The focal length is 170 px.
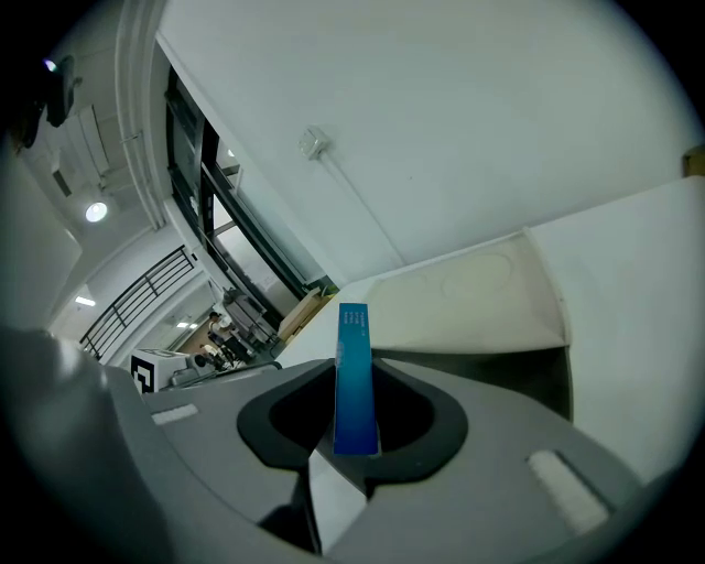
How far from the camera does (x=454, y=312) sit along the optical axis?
0.139 meters

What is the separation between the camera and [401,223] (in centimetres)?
49.0

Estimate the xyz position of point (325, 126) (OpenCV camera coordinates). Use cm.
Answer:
(-8.1, -46.9, 40.0)

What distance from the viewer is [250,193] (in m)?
1.316

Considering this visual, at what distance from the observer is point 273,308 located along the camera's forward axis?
301.3 centimetres

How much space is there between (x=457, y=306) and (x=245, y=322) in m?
3.149

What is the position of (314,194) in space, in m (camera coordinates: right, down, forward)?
(-0.141, -0.318, 0.581)

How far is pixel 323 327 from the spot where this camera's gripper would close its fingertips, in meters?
0.449

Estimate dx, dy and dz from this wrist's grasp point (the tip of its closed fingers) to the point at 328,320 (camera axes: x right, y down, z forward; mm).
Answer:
(-72, 92, 454)

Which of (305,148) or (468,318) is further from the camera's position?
(305,148)

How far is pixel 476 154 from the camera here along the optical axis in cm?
27.5

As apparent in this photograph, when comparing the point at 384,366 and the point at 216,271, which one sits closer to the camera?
the point at 384,366

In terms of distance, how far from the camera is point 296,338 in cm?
60.2

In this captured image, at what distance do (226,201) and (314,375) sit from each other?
2034mm

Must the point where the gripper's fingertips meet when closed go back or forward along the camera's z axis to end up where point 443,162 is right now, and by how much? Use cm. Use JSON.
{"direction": "forward", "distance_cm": 22.1}

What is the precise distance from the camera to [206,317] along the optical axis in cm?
368.7

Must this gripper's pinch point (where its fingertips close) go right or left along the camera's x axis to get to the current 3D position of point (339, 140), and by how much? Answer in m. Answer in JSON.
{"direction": "left", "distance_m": 0.029}

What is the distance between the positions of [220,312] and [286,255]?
3147mm

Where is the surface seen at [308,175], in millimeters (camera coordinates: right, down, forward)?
(-156, -376, 539)

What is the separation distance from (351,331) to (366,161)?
492mm

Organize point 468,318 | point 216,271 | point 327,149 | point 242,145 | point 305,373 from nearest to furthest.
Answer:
1. point 305,373
2. point 468,318
3. point 327,149
4. point 242,145
5. point 216,271

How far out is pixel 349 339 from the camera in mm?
104

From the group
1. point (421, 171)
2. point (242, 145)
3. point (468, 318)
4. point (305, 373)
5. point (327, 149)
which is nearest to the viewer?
point (305, 373)

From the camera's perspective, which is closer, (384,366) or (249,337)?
(384,366)

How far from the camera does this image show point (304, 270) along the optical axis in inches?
64.15

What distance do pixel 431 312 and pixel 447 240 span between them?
375mm

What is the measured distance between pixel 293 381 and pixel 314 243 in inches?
28.05
